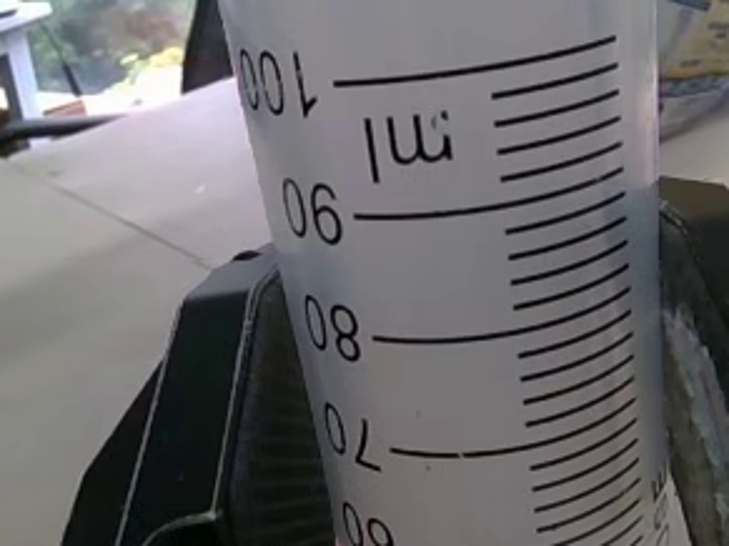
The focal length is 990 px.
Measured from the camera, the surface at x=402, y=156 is 73 millimetres away.
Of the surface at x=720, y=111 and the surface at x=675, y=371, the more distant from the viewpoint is the surface at x=720, y=111.
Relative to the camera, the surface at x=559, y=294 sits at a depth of 78 millimetres.
